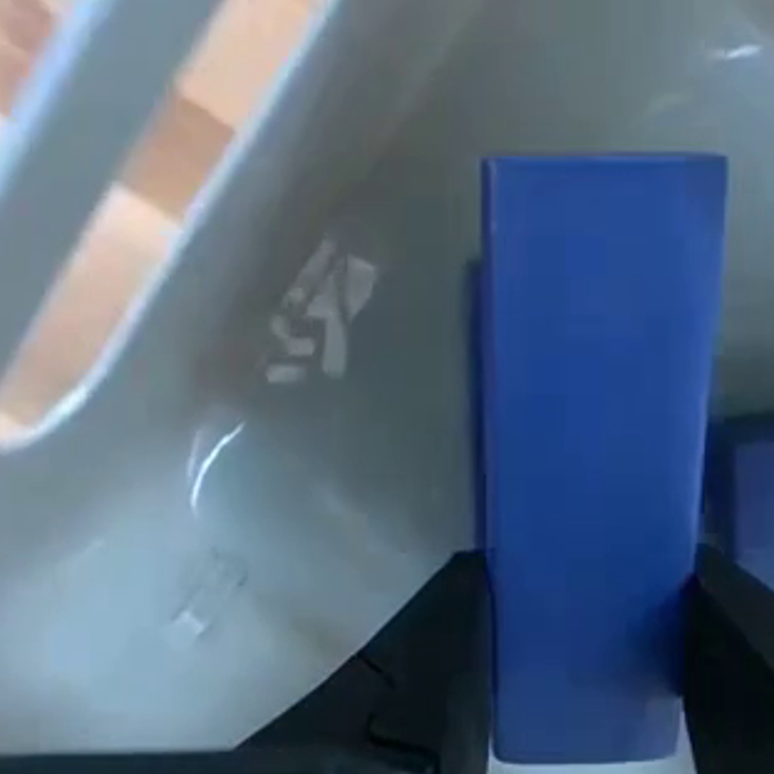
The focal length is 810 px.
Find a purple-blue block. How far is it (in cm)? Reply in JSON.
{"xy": [604, 222], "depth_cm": 8.2}
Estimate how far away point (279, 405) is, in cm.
14.1
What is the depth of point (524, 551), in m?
0.090
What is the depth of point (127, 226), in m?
0.132
